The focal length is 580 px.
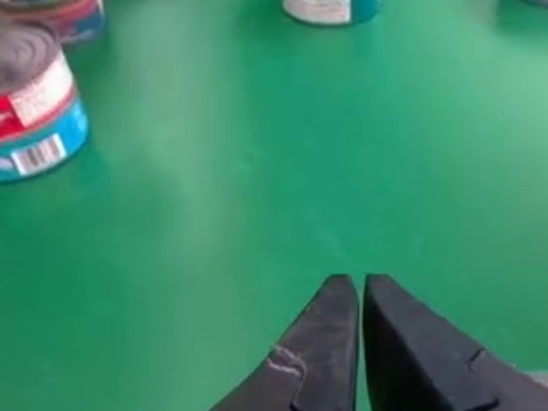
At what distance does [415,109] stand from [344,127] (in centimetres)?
5.2

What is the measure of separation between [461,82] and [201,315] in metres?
0.250

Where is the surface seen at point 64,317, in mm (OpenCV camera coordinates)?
(-101, 54, 288)

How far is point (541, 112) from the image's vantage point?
375 mm

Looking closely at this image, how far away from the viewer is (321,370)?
68 millimetres

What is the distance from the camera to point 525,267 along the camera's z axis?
0.947ft

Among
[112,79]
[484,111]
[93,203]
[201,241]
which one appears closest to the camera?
[201,241]

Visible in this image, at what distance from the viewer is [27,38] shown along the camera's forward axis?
1.157 feet

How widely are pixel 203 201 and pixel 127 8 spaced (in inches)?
10.26

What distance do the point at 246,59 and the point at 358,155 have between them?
0.139 meters

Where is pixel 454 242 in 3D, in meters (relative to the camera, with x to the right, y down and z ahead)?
(0.096, 0.020, 0.303)

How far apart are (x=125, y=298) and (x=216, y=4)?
12.14 inches

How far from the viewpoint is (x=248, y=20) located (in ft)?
1.596

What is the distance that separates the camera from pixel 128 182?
1.162 feet

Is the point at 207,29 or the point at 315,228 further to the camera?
the point at 207,29

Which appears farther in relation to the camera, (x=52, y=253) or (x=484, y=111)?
(x=484, y=111)

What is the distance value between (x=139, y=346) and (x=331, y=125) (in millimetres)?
188

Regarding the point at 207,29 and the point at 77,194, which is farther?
the point at 207,29

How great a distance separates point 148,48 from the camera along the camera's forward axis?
0.463m

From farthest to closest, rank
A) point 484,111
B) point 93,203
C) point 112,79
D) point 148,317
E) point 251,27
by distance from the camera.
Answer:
point 251,27 → point 112,79 → point 484,111 → point 93,203 → point 148,317

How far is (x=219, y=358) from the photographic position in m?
0.267

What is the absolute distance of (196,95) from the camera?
1.356 ft

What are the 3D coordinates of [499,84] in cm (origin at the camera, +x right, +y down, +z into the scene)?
(16.0, -8.6, 40.1)
